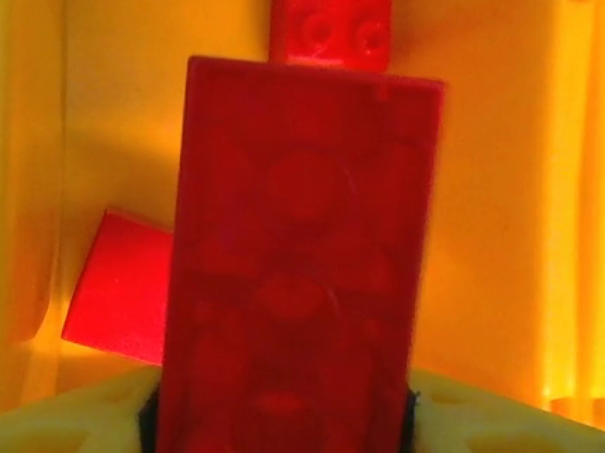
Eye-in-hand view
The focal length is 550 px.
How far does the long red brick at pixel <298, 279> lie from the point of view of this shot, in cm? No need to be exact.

7

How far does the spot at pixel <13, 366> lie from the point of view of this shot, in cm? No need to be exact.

9

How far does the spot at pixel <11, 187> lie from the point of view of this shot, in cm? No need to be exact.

9

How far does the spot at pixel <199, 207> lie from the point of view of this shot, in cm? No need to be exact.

7

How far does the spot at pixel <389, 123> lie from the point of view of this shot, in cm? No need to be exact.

7

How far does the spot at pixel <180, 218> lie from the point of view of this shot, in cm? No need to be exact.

7

